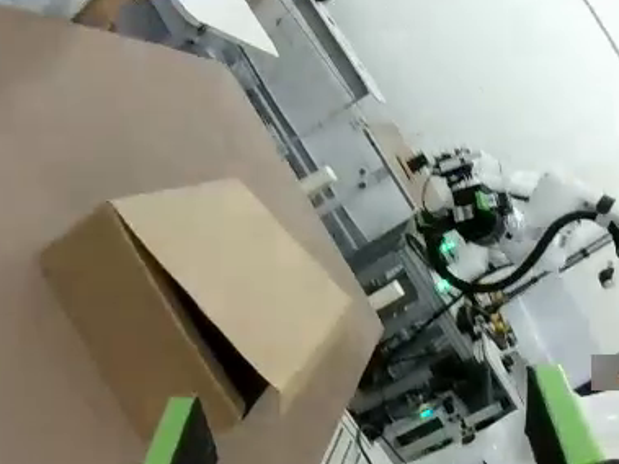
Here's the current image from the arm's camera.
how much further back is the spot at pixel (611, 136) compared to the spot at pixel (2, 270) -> about 11.3 feet
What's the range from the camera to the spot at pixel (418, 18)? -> about 13.4 feet
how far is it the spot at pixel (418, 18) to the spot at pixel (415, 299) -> about 7.9 feet
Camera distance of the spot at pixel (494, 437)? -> about 3.0 feet
